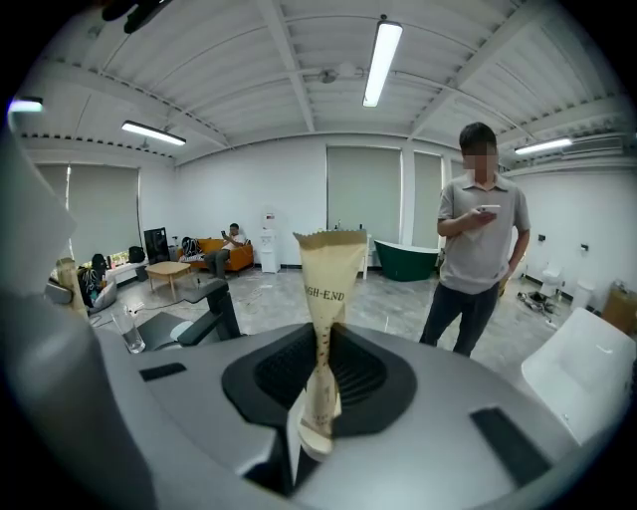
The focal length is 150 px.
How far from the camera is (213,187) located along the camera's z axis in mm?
2874

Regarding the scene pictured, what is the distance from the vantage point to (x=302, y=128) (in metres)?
2.396

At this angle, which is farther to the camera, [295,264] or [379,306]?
[295,264]

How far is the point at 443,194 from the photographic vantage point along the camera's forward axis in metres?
0.664

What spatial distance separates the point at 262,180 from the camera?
111.18 inches

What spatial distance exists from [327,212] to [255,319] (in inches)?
89.31

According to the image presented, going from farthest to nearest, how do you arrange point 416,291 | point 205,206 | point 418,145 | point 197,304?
1. point 205,206
2. point 418,145
3. point 416,291
4. point 197,304

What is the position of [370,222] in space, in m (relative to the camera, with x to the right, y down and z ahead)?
(0.963, -0.602, 2.936)

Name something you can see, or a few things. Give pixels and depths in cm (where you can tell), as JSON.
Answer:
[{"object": "long beige paper packet", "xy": [333, 266], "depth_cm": 10.0}, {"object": "person", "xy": [479, 249]}]

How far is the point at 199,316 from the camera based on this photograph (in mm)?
1434

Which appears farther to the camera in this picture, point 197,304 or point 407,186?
point 407,186

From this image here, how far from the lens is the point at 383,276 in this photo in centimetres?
269.8

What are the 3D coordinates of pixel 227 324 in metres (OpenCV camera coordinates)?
(-0.228, 0.171, 0.302)

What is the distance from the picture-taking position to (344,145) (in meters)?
2.604

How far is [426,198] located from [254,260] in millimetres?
3976

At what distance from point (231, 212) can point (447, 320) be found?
3.817m

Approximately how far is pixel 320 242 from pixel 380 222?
311.9cm

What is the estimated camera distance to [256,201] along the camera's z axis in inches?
115.08
